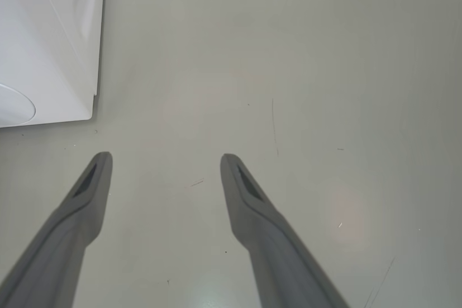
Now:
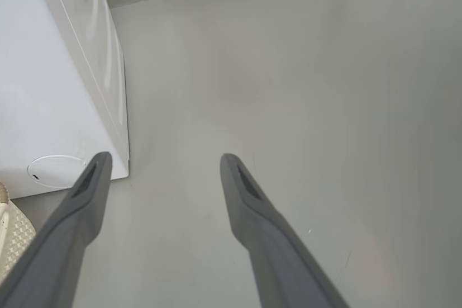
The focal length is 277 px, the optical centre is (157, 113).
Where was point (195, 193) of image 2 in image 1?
[184, 154]
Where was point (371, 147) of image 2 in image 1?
[442, 118]
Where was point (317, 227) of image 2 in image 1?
[352, 225]
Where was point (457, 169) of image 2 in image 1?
out of view
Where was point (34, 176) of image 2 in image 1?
out of view
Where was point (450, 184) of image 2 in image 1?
out of view
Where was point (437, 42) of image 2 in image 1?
out of view
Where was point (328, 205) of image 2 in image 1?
[371, 195]
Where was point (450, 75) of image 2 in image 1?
out of view
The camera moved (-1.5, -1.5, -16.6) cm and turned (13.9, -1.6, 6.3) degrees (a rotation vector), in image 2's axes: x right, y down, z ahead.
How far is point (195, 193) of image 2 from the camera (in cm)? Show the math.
In image 1: (184, 154)
Lens distortion: small
Without the rotation = (184, 154) rotated by (-13.9, 1.6, -6.3) degrees = (202, 223)
Parallax in y = 223 − 193 = 30 px
Pixels from centre = 223 − 113 = 110 px
Depth = (focal length × move down − pixels from centre × move ahead) / parallax = (277 × (-1.5) − 110 × (-16.6)) / 30 = (-415.5 − (-1826)) / 30 = 1410.5 / 30 = 47.0 cm
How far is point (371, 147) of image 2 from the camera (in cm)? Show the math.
In image 1: (442, 118)
Lens distortion: too large to triangulate
Depth ≈ 47.1 cm
